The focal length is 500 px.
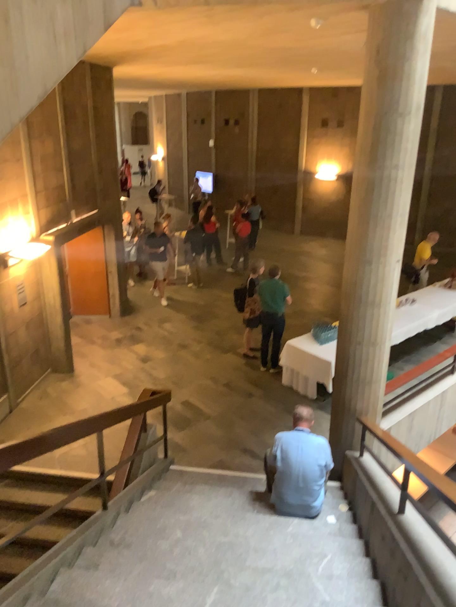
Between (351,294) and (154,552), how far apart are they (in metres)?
2.86

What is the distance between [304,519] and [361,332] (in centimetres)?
181

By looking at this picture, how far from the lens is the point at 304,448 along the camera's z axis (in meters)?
4.37

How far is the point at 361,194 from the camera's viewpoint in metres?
4.57

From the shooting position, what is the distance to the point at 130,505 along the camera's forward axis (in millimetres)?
4430

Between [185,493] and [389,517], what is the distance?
2.30 m

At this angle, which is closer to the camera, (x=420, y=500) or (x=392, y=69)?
(x=420, y=500)

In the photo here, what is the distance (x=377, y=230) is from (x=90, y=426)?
2.99 metres

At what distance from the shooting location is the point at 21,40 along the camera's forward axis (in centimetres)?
279

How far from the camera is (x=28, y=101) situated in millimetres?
2922

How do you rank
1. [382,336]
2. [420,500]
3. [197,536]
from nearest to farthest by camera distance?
[420,500] → [197,536] → [382,336]

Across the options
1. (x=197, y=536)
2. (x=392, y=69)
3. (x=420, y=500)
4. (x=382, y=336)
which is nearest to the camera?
(x=420, y=500)

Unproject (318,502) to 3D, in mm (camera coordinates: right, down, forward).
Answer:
(803, 1816, 4441)

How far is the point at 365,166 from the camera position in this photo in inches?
175

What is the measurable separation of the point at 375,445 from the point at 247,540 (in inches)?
48.4

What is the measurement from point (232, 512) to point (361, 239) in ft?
8.99

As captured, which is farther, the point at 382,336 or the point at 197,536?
the point at 382,336

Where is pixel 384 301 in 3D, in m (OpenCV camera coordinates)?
(1.50, 0.04, 4.81)

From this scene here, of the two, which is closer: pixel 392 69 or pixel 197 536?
pixel 197 536

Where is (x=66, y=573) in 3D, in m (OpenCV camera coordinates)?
(-0.98, 1.70, 3.09)

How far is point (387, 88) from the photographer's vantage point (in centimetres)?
428

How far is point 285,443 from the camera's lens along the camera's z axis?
442 centimetres

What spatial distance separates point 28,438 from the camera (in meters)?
2.89
